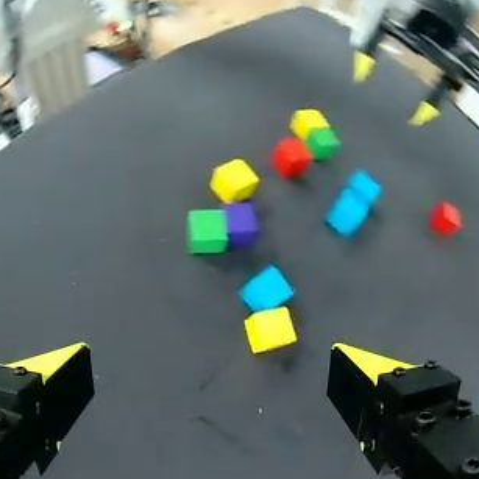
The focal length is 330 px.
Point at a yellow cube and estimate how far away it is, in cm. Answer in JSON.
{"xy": [269, 326], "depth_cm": 26.0}
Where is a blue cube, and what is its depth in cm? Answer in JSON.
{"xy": [269, 290], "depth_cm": 27.5}
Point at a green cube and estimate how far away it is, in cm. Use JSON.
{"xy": [206, 222], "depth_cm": 29.2}
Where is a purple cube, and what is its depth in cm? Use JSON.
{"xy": [241, 217], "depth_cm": 30.1}
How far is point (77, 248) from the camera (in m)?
0.288
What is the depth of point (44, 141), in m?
0.334
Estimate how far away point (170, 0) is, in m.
2.034
